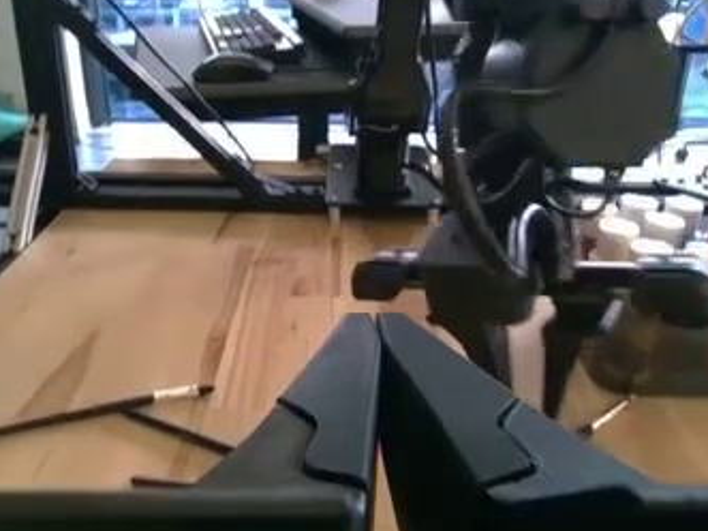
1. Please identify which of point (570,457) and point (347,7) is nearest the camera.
point (570,457)
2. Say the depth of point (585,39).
26.7 cm
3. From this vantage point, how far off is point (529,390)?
37.1 cm
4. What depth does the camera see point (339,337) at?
9.5 cm
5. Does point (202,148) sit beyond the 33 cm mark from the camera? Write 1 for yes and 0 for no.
1
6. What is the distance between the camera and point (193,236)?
70.5 cm
